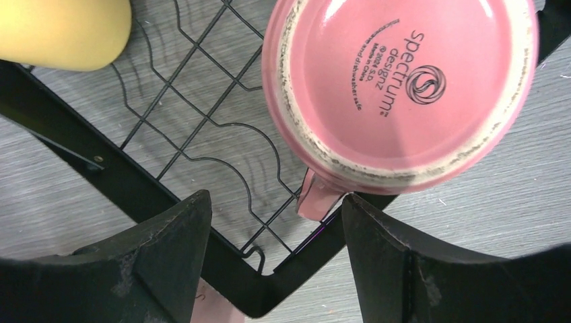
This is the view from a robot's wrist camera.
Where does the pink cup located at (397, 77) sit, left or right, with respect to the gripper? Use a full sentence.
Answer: With the gripper as reference, the pink cup located at (397, 77) sits to the right.
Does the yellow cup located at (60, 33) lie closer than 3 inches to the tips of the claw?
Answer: No.
